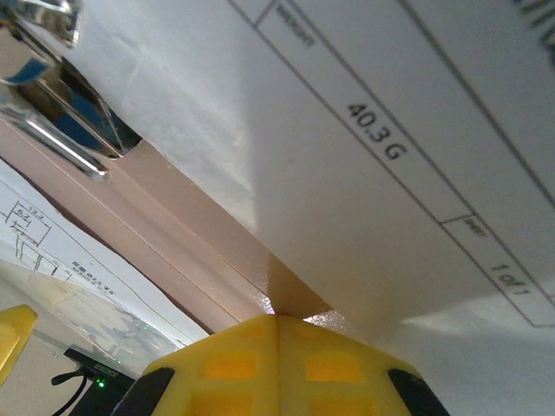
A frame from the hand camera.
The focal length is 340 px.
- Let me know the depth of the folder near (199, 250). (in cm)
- About 8 cm
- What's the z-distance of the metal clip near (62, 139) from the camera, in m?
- About 0.07 m
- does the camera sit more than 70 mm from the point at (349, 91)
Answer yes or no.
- No
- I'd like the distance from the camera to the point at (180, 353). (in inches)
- About 3 in
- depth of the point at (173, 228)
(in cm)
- About 8 cm
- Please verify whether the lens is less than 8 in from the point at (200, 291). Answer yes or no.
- Yes
